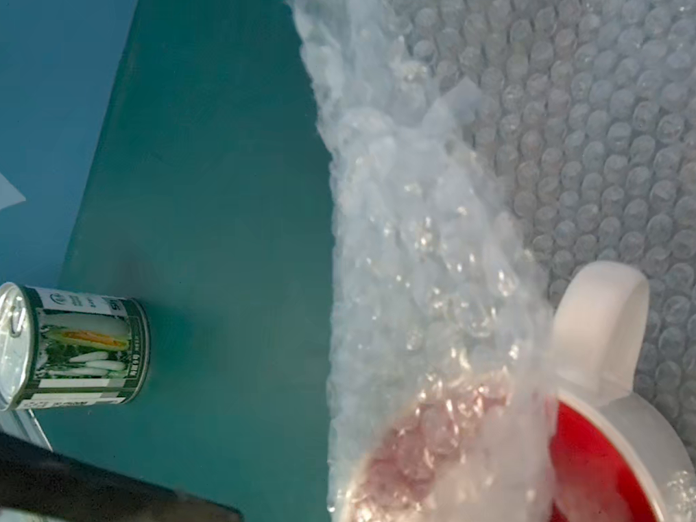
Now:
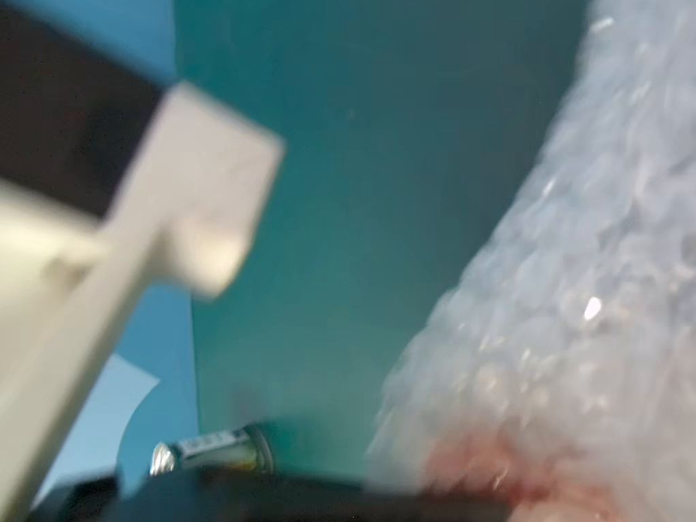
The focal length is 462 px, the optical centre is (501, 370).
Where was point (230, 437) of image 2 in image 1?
[104, 307]
